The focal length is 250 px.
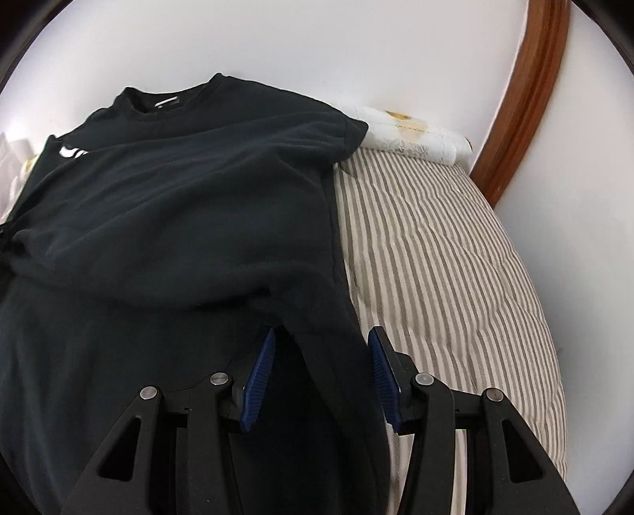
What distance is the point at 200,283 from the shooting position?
0.387 ft

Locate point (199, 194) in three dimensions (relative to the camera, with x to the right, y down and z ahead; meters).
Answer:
(-0.078, -0.043, 0.148)

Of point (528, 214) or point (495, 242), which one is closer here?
point (495, 242)

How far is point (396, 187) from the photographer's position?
25.1cm

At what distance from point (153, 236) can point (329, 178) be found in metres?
0.154

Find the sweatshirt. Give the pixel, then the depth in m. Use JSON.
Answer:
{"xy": [177, 205], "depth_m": 0.140}

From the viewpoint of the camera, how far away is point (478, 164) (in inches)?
15.07

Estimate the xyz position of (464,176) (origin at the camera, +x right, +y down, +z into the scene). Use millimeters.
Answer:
(221, -125, 310)

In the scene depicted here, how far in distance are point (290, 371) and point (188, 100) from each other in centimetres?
36.3

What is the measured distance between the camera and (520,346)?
144 mm

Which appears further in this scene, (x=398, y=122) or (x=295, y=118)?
(x=398, y=122)

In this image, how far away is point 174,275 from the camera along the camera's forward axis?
0.119 m

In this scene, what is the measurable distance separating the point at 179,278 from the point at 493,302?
9.15 inches

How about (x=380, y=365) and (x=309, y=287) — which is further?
(x=309, y=287)

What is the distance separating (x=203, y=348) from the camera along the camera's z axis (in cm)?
10.9

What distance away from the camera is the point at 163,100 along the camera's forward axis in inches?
10.50

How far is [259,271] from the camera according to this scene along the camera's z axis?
0.403 ft

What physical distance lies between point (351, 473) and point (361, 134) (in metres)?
0.304
